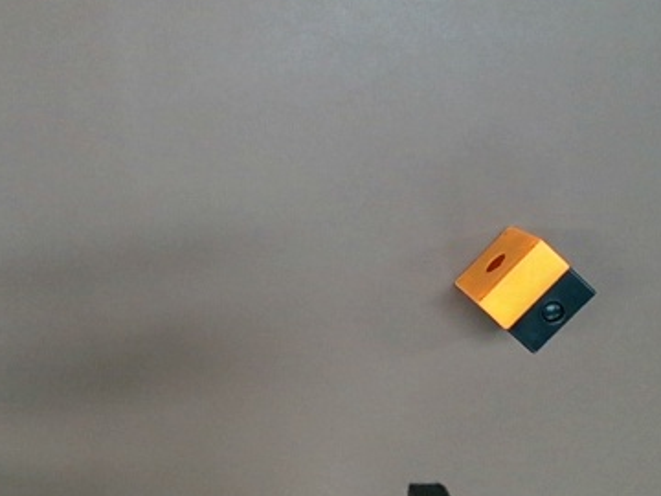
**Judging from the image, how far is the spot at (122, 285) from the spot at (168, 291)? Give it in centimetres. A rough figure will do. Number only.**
4

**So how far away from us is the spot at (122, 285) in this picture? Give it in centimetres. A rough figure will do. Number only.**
63

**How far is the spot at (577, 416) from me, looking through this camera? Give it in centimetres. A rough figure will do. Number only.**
70

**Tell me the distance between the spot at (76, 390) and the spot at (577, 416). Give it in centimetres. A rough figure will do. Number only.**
47

